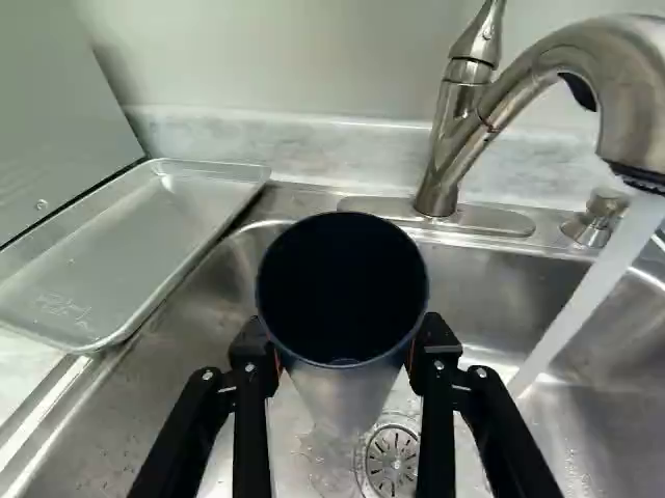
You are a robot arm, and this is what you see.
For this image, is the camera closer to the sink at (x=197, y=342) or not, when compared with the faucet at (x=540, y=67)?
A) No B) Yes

A

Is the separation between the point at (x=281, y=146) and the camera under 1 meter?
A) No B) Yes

B

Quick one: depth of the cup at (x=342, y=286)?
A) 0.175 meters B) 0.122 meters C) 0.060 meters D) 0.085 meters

A

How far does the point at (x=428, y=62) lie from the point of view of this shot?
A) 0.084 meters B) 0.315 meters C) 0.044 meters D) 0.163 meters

B

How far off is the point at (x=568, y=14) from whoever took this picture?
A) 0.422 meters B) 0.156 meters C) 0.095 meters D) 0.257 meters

D

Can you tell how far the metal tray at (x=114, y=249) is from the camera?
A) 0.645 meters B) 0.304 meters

B

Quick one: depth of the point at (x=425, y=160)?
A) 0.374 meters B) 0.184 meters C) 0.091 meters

A

